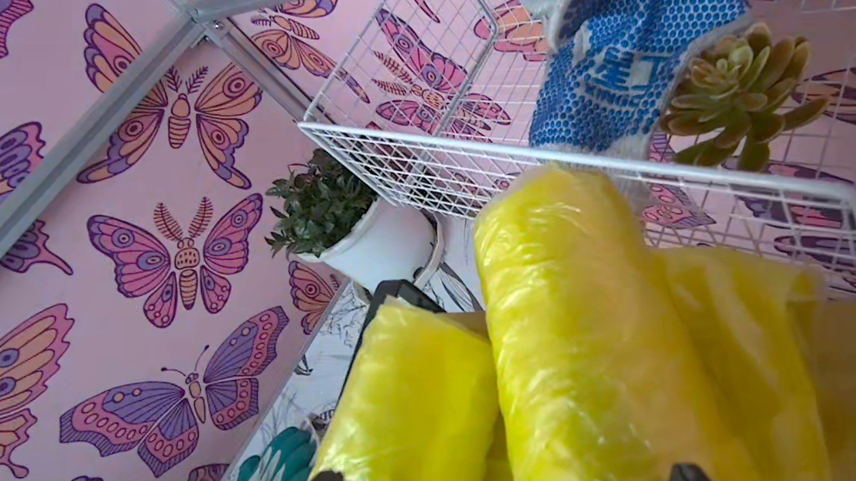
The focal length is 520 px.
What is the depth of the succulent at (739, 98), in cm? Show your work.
Real span ≈ 4.4 cm
Opposite edges: (700, 56), (776, 137)
Span in pixels = √((776 − 700)² + (137 − 56)²) = 111 px
Depth = focal length × real span / span in pixels = 520 × 4.4 / 111 = 20.6 cm
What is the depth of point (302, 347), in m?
0.886
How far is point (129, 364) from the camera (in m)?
0.704
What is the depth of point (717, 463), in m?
0.104
